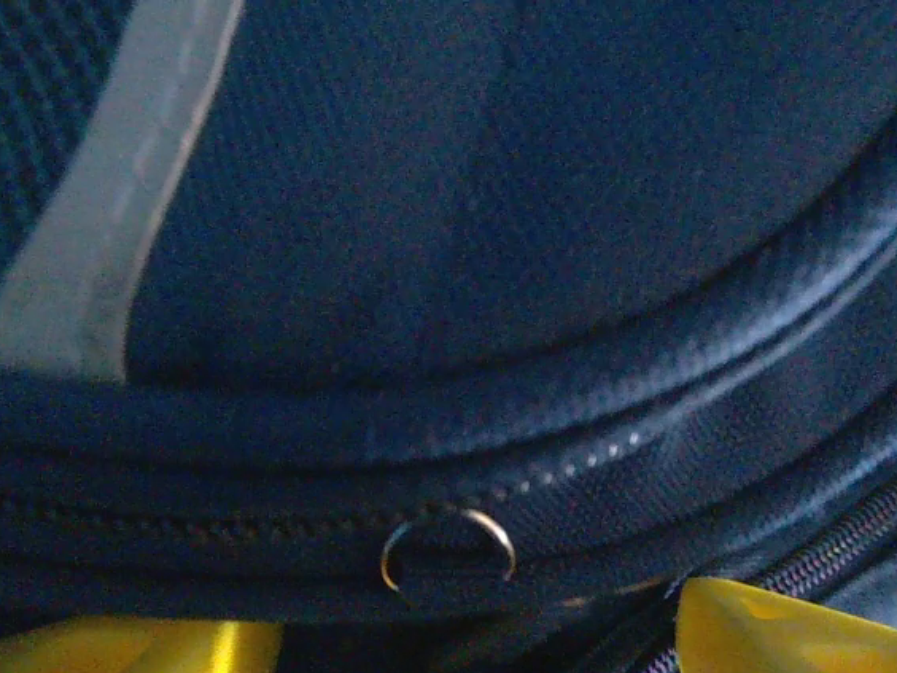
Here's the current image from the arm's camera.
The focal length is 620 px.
Operator: how far is the zipper at pixel x=885, y=517 off the gripper line vertically in the hand cam
In mm, please. Leave out the unit. Use signs: + is up.
Robot: +8
Operator: Along the gripper's forward direction, how far do the fingertips have left to the zipper at pixel x=885, y=517? In mm, please. Leave out the unit.
Robot: 13
Operator: distance left right from fingers to the zipper at pixel x=885, y=517? In mm, please. Leave out the unit. Positive means right.
Robot: +66
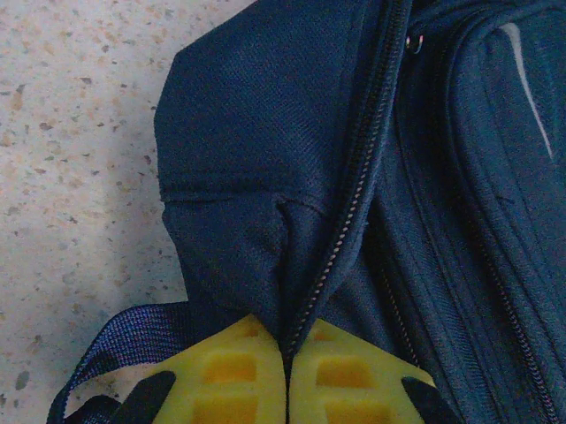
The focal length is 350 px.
Operator: how far is the bag at pixel x=363, y=171 off the gripper line vertically in the hand cam
In mm, please. Leave out the unit. Count up as positive.
Robot: +46
Operator: Along the gripper's forward direction, how far do the fingertips have left to the zipper at pixel x=382, y=84? In mm, please. Leave out the unit.
Robot: 15
Operator: distance left right from fingers to the zipper at pixel x=382, y=84? In mm, please. Leave out the unit. Positive means right.
Robot: +21
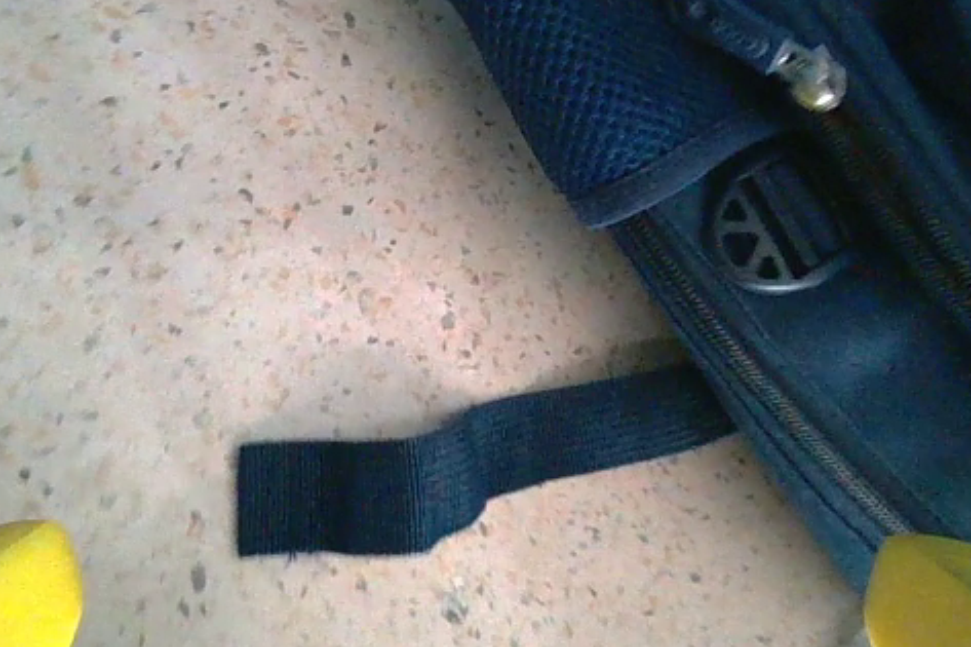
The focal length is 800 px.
Operator: Along the gripper's forward direction, how far do the fingertips have left to the zipper at pixel x=680, y=292? In mm, please. Leave out the unit.
Robot: 115
Operator: distance left right from fingers to the zipper at pixel x=680, y=292? In mm, please. Leave out the unit. Count right as positive.
Robot: +53
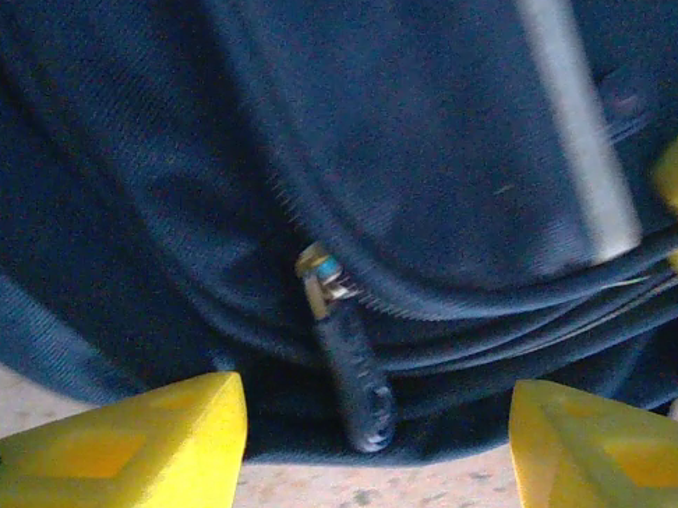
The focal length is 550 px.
Operator: Along the gripper's forward direction, how far do the fingertips have left to the bag at pixel x=197, y=76? In mm, please. Leave out the unit.
Robot: 23
Operator: distance left right from fingers to the bag at pixel x=197, y=76? In mm, please. Leave out the unit. Count right as positive.
Robot: -31
